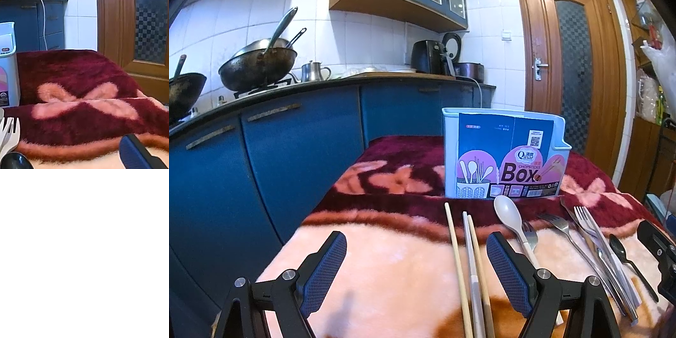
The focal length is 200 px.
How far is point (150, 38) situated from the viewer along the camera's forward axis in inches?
55.31

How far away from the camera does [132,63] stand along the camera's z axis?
1507 millimetres

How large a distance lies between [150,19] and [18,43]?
0.95 metres

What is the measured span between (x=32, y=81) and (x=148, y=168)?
302 millimetres

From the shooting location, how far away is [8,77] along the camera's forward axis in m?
0.25

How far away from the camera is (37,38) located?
1270mm

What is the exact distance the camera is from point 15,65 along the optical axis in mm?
260

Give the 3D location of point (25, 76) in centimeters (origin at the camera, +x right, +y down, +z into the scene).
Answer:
(-11.7, -1.5, 37.4)

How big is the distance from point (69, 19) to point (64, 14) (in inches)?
2.47

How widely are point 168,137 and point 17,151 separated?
168 mm

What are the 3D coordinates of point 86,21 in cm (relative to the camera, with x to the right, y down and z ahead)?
(2.8, -50.6, 153.6)

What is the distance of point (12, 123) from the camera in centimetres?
21.5

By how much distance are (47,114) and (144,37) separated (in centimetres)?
133.3

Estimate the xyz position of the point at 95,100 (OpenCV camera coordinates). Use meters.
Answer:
(0.016, 0.023, 0.284)

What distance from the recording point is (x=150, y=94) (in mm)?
1540

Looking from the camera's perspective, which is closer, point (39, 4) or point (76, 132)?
point (76, 132)

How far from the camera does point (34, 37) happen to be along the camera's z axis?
123.3cm

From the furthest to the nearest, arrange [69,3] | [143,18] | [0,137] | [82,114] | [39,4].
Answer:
[69,3]
[143,18]
[39,4]
[82,114]
[0,137]

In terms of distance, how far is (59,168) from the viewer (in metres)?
0.16

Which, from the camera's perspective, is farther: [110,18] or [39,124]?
[110,18]

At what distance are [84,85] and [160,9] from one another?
4.045 feet

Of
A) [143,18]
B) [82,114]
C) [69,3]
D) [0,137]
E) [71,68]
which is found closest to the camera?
[0,137]
